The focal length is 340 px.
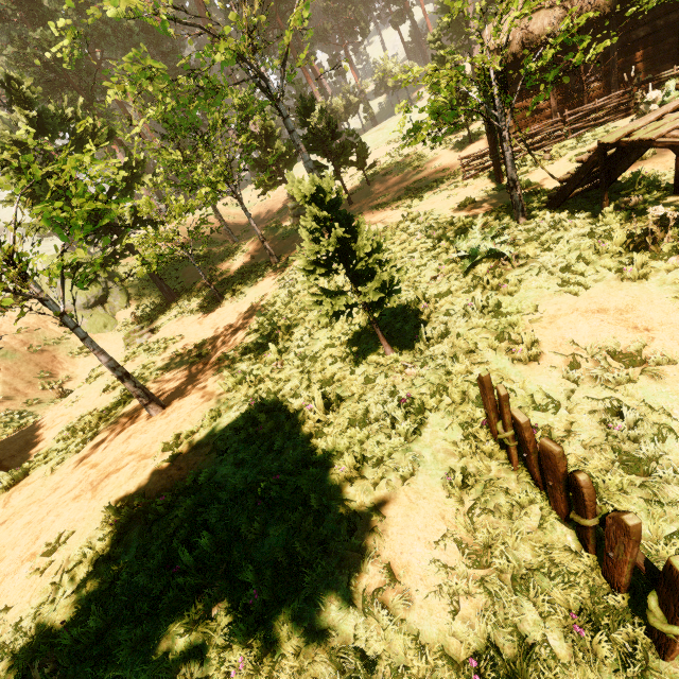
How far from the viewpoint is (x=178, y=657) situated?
3.54 metres

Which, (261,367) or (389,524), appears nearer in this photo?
(389,524)

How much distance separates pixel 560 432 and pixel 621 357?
4.77ft

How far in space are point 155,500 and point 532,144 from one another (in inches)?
665

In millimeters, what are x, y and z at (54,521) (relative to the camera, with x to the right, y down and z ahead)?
(-5329, 3404, 6352)

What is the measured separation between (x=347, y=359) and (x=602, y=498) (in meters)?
4.64

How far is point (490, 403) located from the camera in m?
4.00

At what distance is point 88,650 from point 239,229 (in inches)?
1316

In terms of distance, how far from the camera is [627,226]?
249 inches

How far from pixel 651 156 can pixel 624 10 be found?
7526 millimetres

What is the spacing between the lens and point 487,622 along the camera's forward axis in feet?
10.3

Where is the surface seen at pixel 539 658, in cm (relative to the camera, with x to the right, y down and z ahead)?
(173, 276, 294)

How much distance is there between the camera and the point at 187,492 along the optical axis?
530cm

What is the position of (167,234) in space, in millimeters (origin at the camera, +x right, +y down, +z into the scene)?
(-7018, -4254, 13820)

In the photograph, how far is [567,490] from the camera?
3221mm

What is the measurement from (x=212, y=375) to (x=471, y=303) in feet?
24.0

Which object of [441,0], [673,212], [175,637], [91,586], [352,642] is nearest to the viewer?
[352,642]

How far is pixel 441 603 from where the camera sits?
339 centimetres

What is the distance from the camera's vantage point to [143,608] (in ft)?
13.3

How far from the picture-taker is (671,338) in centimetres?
451

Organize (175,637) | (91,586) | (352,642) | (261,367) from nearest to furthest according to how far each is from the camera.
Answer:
(352,642), (175,637), (91,586), (261,367)

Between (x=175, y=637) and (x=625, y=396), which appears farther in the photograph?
(x=625, y=396)

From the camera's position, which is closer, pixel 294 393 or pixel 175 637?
pixel 175 637
